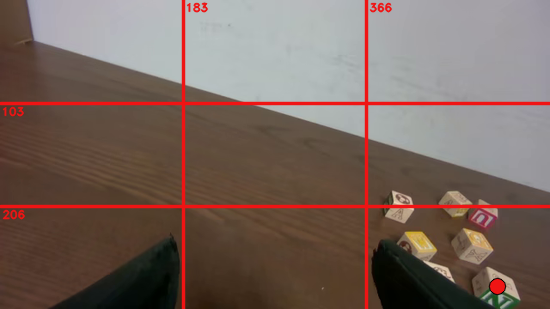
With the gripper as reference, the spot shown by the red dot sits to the right.
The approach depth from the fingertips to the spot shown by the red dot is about 13.9 cm.
